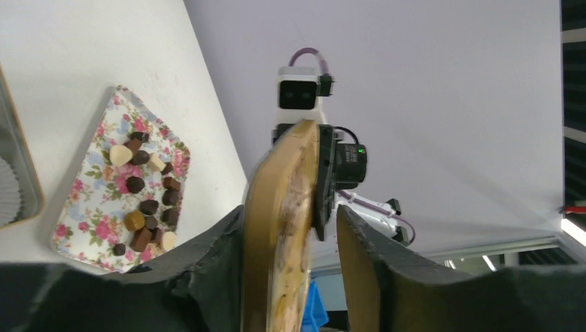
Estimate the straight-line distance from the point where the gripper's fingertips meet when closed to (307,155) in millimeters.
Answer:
42

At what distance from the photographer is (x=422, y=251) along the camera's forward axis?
1.037 metres

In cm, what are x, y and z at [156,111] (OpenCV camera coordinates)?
(-28.3, -11.6, 60.3)

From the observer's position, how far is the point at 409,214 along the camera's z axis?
0.993 metres

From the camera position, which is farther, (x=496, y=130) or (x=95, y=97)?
(x=496, y=130)

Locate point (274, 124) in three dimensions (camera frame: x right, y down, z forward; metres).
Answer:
(-0.069, -0.141, 0.946)

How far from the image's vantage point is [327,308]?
1.245m

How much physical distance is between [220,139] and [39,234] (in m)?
0.535

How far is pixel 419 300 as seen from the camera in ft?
0.156

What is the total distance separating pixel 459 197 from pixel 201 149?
792 millimetres

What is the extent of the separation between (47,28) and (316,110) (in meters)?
0.398

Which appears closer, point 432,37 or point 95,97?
point 95,97

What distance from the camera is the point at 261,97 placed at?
922mm

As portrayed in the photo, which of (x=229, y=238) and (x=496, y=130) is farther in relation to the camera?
(x=496, y=130)

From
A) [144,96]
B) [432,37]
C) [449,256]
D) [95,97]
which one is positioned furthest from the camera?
[449,256]

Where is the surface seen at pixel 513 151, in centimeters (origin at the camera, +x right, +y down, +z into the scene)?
(63.8, -5.0, 87.4)

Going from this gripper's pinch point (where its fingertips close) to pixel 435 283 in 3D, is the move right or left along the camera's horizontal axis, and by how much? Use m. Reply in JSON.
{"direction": "right", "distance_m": 0.022}

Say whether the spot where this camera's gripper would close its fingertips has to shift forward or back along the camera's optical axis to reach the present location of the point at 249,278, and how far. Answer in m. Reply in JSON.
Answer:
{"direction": "back", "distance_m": 0.035}

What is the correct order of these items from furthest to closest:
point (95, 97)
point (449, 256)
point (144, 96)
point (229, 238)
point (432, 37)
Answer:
point (449, 256)
point (432, 37)
point (144, 96)
point (95, 97)
point (229, 238)

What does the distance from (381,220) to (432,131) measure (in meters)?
0.482

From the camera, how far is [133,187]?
48.7 centimetres

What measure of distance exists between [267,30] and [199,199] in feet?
1.676

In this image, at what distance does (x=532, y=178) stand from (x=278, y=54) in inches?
33.26

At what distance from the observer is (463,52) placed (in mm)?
800

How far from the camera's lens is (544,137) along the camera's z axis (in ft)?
2.782

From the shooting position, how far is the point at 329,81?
321 mm

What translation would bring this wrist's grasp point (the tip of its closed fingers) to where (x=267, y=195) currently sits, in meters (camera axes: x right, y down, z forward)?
(-0.009, -0.008, -0.035)
